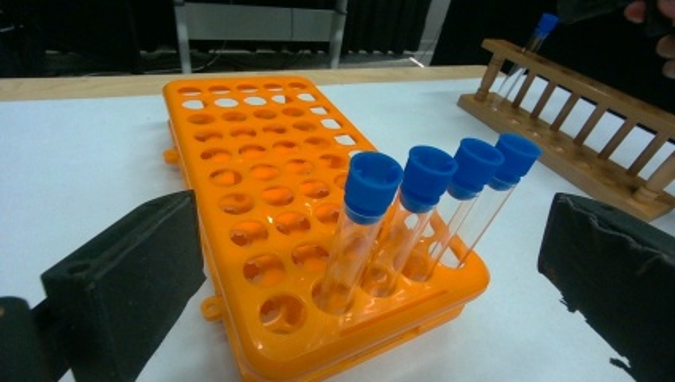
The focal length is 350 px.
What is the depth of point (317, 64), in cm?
219.9
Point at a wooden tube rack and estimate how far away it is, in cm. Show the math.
Position in the image: (610, 182)
Edges: (557, 172), (596, 83)
Apparent span = sqrt((596 - 557)**2 + (172 - 83)**2) = 97 px
True span ~ 9.0 cm
Distance = focal length * true span / apparent span = 350 * 9.0 / 97 = 32.5 cm
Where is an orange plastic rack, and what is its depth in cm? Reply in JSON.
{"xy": [266, 139], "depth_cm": 23.2}
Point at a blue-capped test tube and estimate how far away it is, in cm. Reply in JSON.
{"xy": [376, 171], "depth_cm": 10.6}
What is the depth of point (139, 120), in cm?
30.9
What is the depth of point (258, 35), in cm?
166.3
